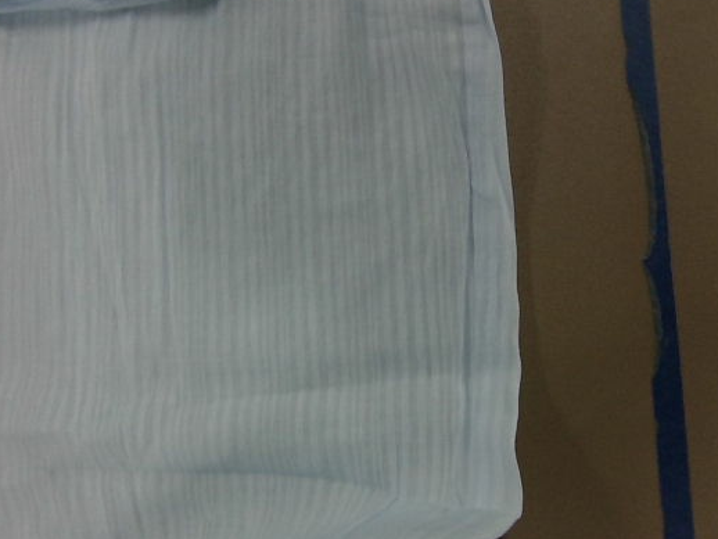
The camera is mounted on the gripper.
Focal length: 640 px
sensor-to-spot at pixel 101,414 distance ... 253 millimetres.
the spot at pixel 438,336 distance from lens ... 227 millimetres.
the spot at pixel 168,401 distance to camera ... 248 millimetres.
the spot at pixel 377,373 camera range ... 230 millimetres.
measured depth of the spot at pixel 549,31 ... 228 millimetres.
